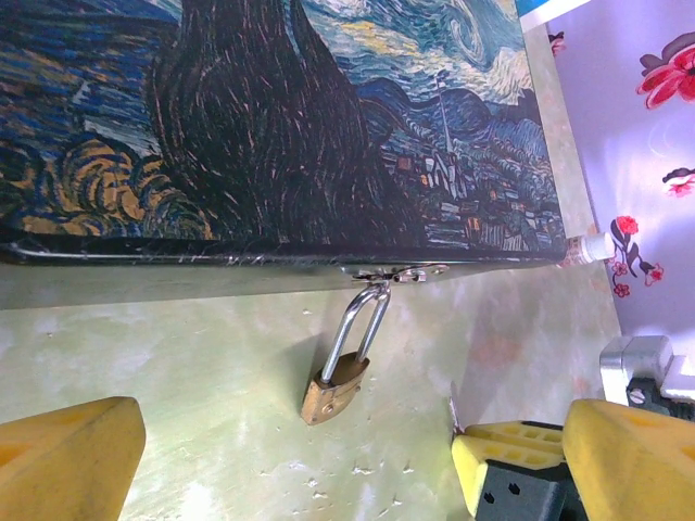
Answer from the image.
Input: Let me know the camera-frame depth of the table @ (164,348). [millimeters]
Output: 155 mm
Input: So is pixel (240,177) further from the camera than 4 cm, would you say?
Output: Yes
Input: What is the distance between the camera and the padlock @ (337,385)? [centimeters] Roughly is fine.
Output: 18 cm
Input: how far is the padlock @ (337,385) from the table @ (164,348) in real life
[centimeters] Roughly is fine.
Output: 7 cm
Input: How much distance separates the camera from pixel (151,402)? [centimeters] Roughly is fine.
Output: 15 cm
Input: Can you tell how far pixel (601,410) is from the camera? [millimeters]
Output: 82 mm
